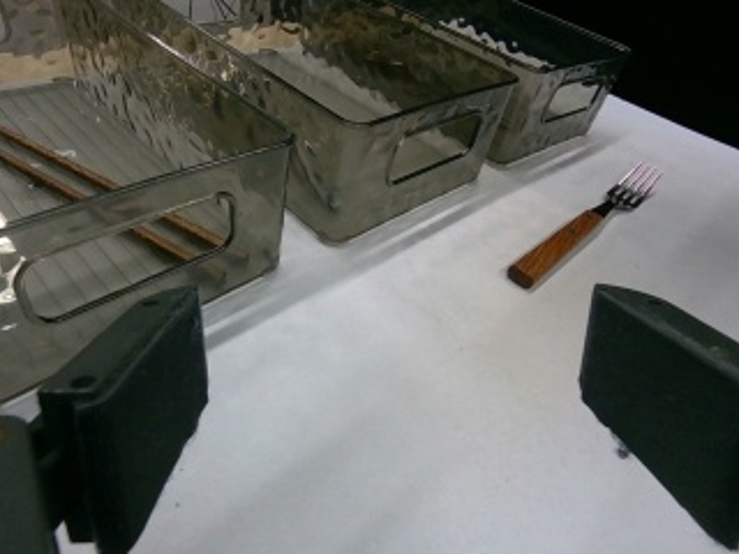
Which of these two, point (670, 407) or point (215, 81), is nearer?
point (670, 407)

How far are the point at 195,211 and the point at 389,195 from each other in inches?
4.37

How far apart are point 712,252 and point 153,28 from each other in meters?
0.41

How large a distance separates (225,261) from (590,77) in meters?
0.33

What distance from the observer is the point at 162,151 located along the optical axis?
31.0 cm

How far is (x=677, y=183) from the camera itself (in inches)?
16.96

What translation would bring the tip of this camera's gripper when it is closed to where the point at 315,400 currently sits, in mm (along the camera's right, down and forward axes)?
(-29, 45, 97)

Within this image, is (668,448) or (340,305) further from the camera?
(340,305)

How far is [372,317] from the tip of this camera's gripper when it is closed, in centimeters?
14.0

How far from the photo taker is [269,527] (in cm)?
17.0

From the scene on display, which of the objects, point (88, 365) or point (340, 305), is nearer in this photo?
point (88, 365)

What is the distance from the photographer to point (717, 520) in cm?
7.2

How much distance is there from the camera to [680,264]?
34.1cm

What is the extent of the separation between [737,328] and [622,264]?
0.07 metres

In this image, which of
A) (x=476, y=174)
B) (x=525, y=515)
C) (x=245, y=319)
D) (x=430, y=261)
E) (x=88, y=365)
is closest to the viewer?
(x=88, y=365)

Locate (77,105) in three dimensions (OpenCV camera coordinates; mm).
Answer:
(-206, -121, 344)

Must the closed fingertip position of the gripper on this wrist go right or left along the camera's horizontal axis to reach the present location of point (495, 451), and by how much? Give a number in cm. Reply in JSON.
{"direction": "right", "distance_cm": 4.6}

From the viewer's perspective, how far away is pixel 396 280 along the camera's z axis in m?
0.28

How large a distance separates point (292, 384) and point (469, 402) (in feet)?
0.26

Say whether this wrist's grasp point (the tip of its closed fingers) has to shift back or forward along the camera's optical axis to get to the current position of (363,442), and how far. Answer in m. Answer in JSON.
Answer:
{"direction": "forward", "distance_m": 0.088}

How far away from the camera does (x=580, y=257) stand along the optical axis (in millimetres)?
325

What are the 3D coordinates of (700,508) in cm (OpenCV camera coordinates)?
(4.9, 3.4, 7.4)

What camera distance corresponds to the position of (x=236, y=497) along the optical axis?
0.18 meters

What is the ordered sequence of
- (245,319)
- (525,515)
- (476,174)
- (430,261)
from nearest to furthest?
1. (525,515)
2. (245,319)
3. (430,261)
4. (476,174)

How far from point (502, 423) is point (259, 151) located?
155 mm

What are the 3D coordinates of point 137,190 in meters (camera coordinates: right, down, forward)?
(-0.080, -0.030, 0.170)

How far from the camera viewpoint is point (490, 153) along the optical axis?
39.2cm
